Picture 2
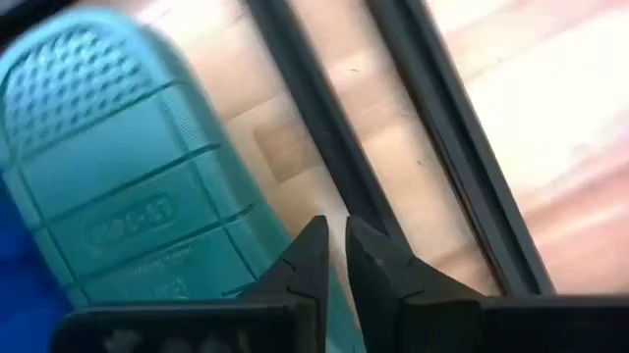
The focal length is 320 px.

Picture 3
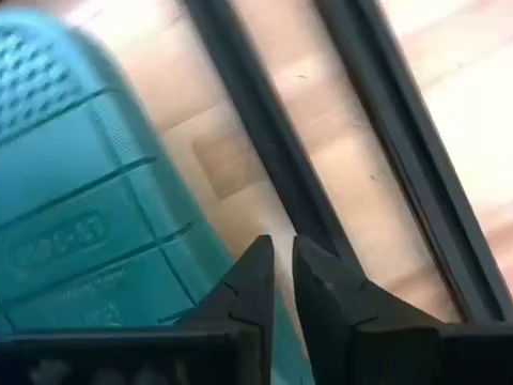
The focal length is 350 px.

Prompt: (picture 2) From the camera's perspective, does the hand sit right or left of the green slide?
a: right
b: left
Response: a

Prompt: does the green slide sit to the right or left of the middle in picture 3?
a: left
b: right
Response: a

